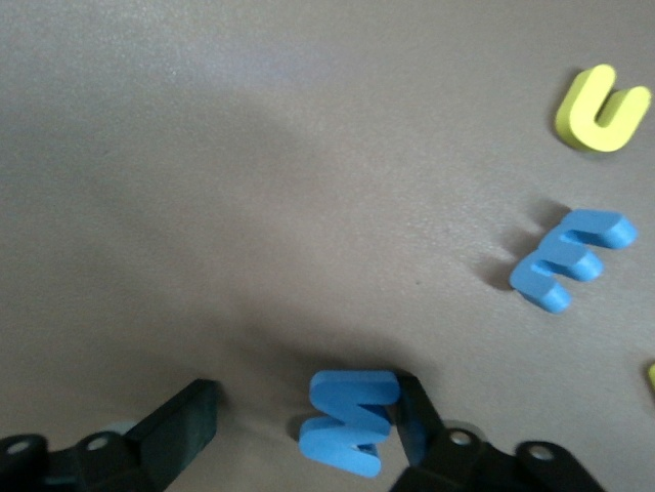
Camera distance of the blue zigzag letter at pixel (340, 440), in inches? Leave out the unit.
5.5
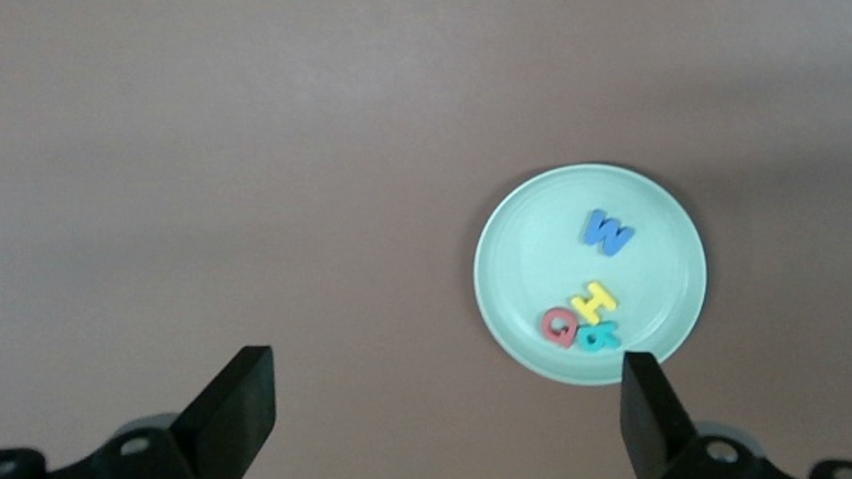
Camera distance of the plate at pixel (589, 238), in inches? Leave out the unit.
20.8
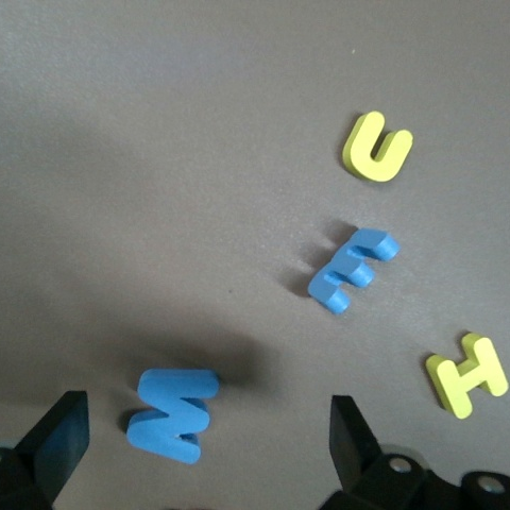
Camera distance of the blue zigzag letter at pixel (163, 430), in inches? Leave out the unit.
6.5
